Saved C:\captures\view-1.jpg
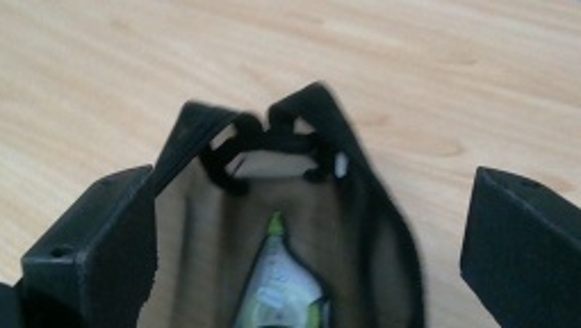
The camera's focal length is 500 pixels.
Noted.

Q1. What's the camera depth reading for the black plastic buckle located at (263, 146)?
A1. about 9.3 inches

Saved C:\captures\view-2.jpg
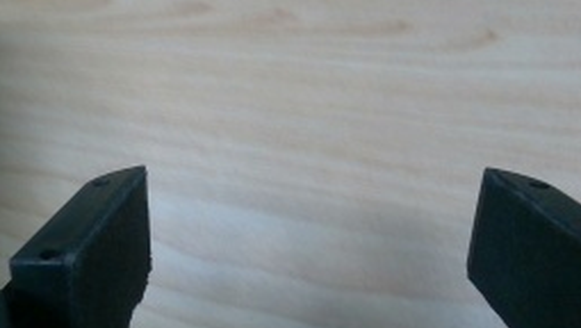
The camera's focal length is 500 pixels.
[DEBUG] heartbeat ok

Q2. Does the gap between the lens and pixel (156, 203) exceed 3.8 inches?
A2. yes

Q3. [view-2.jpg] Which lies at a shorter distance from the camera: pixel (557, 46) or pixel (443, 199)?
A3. pixel (443, 199)

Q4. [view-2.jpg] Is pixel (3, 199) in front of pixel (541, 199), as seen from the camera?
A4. no

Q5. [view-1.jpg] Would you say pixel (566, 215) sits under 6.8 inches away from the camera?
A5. yes

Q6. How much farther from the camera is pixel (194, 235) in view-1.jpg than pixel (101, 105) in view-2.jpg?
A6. 2.1 inches

